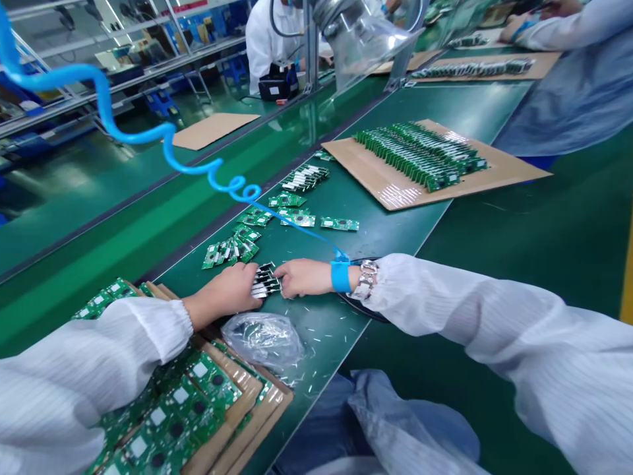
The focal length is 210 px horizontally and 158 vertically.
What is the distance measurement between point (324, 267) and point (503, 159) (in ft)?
1.721

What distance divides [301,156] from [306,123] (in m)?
0.656

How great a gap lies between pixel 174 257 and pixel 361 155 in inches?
22.07

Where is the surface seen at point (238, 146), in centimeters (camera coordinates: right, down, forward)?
(-27.3, -42.5, 68.8)

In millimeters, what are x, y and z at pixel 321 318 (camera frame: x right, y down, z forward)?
(4, 162, 325)

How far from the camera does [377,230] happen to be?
441mm

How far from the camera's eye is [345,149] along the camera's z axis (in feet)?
1.963

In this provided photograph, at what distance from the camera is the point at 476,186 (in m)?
0.521

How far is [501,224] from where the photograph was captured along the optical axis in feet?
6.130

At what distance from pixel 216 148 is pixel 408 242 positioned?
719mm

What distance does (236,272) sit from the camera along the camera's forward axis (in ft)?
0.968

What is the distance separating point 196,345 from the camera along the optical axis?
23.8 centimetres

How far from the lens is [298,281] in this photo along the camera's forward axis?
0.900ft

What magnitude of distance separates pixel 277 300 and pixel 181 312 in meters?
0.162

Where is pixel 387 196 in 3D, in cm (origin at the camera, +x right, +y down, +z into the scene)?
(13.4, -10.8, 47.2)

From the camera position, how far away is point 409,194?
48.4cm

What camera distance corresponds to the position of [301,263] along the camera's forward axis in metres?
0.291

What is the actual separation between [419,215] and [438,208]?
0.045 meters
